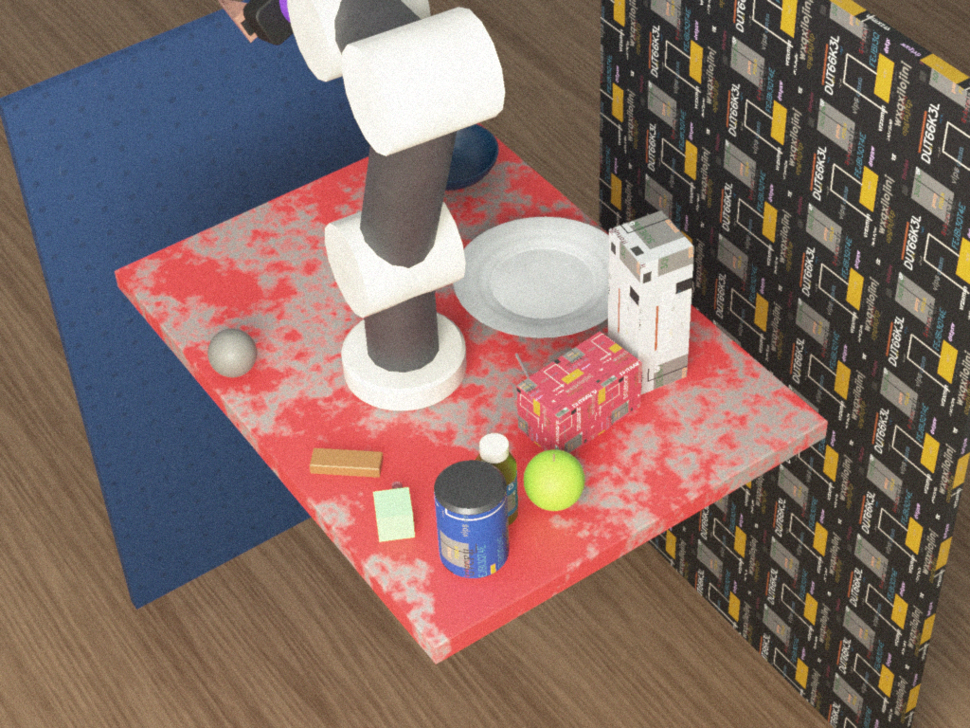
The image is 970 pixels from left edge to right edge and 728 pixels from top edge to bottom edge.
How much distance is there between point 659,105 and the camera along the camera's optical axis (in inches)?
101.18

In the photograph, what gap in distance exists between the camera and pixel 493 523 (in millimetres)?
1914

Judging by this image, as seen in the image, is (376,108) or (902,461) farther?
(902,461)

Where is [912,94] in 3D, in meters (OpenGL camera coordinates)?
(0.478, 0.301, -2.112)

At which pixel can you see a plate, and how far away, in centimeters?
[537, 277], 229.1 centimeters

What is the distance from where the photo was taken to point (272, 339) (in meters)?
2.235

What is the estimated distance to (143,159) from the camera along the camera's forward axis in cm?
259.6

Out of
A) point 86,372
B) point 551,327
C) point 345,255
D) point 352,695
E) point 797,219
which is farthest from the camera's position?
point 352,695

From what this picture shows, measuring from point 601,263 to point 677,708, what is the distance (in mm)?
953

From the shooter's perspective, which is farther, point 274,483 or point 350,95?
point 274,483

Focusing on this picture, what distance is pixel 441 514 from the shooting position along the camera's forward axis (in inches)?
75.30

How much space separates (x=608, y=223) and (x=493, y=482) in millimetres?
992

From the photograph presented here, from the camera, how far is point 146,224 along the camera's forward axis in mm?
2666

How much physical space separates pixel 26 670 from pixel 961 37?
245.9 cm

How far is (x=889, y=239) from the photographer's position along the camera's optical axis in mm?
2264

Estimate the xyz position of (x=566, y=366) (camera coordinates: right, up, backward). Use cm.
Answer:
(9.0, -0.3, -208.4)

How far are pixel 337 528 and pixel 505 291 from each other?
0.407m

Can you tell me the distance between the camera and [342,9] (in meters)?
1.926
